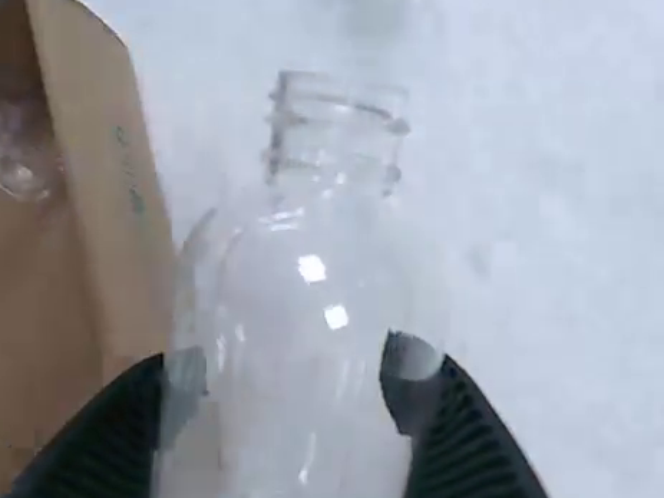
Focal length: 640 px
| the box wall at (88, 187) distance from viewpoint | 17.9 cm |
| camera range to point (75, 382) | 22.4 cm |
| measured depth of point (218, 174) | 22.5 cm |
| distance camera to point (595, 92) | 20.2 cm |
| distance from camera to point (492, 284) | 19.8 cm |
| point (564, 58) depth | 20.5 cm |
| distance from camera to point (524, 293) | 19.5 cm |
